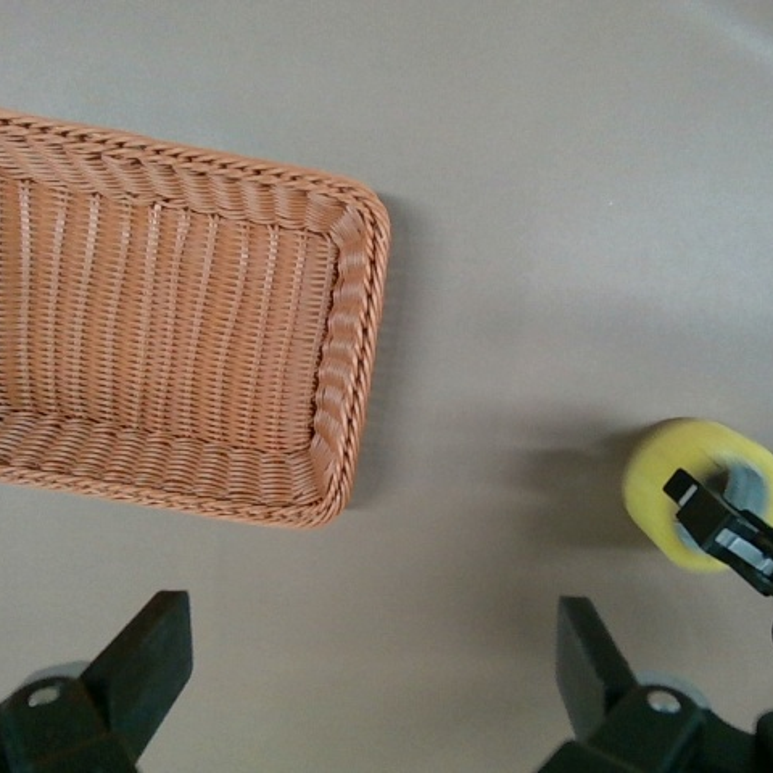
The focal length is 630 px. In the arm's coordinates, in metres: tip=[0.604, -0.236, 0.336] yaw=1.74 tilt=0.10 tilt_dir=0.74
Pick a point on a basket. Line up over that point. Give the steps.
Basket: at (353, 322)
Where the gripper would land: (378, 400)
Gap right in the picture ≈ -0.015 m
Gap up in the picture ≈ 0.065 m
Picture right, in the arm's axes = (cos(yaw), sin(yaw)) = (cos(1.74), sin(1.74)) = (-0.168, 0.986)
Picture up, in the arm's axes = (-sin(yaw), cos(yaw)) = (-0.986, -0.168)
Move = gap right · picture right + gap up · picture up = -0.015 · (-0.168, 0.986) + 0.065 · (-0.986, -0.168) = (-0.062, -0.026) m
Goal = tip + move = (0.604, -0.236) + (-0.062, -0.026) = (0.542, -0.262) m
Distance to move = √((-0.062)² + (-0.026)²) = 0.067 m
Lined up before moving (within 0.02 m)? 0.067 ≥ 0.02, so no
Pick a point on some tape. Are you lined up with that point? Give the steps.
Tape: at (654, 483)
Where the gripper would land: (378, 400)
Gap right in the picture ≈ 0.209 m
Gap up in the picture ≈ -0.065 m
Picture right, in the arm's axes = (cos(yaw), sin(yaw)) = (cos(1.74), sin(1.74)) = (-0.168, 0.986)
Picture up, in the arm's axes = (-sin(yaw), cos(yaw)) = (-0.986, -0.168)
Move = gap right · picture right + gap up · picture up = 0.209 · (-0.168, 0.986) + (-0.065) · (-0.986, -0.168) = (0.029, 0.217) m
Goal = tip + move = (0.604, -0.236) + (0.029, 0.217) = (0.633, -0.019) m
Distance to move = √(0.029² + 0.217²) = 0.219 m
Lined up (within 0.02 m)? 0.219 ≥ 0.02, so no
